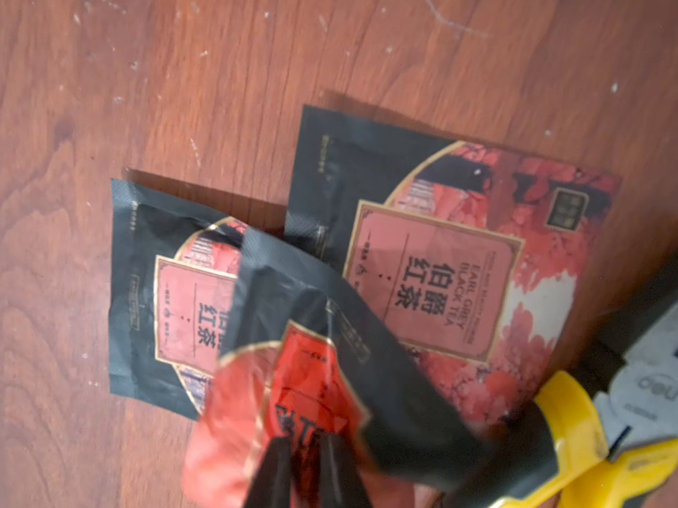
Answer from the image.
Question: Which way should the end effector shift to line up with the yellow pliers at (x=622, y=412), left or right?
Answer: right

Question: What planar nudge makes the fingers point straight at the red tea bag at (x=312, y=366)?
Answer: left 0.0 cm / up 2.2 cm

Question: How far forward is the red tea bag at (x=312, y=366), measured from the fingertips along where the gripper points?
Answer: 1.1 cm

